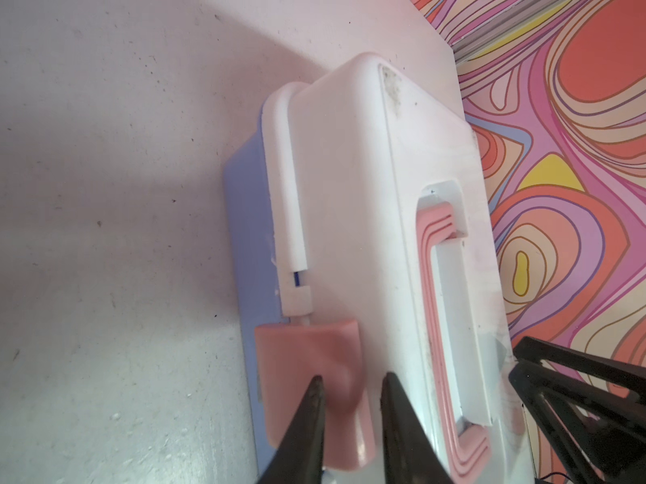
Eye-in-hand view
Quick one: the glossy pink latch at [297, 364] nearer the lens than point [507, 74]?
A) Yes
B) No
A
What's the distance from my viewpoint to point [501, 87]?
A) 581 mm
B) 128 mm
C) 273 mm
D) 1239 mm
A
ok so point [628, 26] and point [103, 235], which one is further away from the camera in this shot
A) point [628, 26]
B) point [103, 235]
A
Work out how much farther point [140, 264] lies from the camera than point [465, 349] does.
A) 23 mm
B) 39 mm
A
